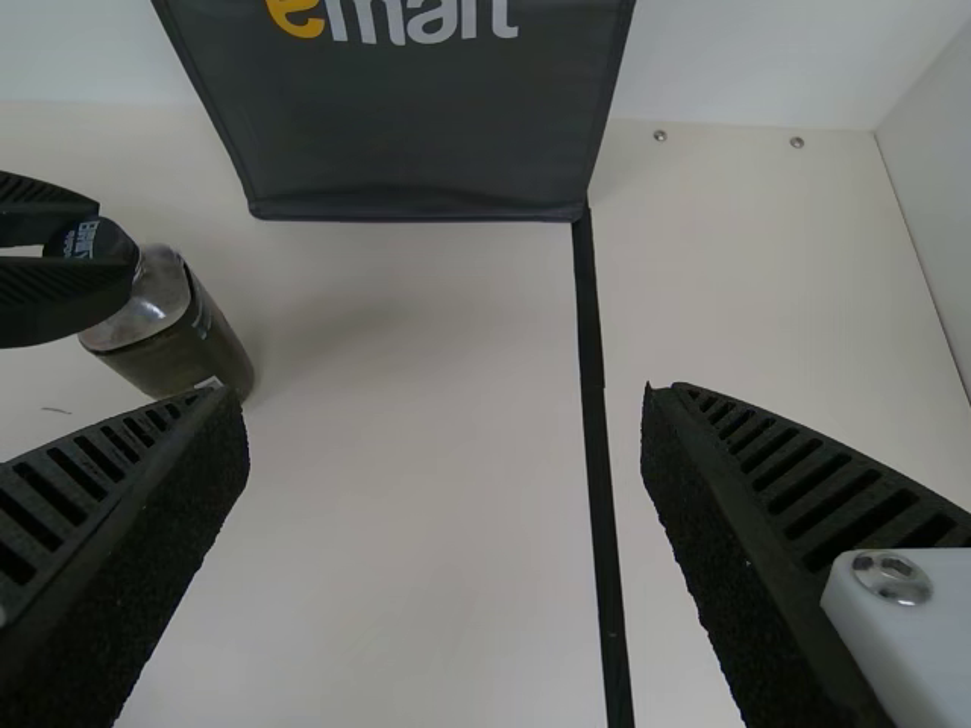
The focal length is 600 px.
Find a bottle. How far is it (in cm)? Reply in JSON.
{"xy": [182, 337], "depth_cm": 32.7}
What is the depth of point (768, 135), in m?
0.600
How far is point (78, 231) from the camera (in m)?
0.262
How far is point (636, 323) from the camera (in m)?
0.499
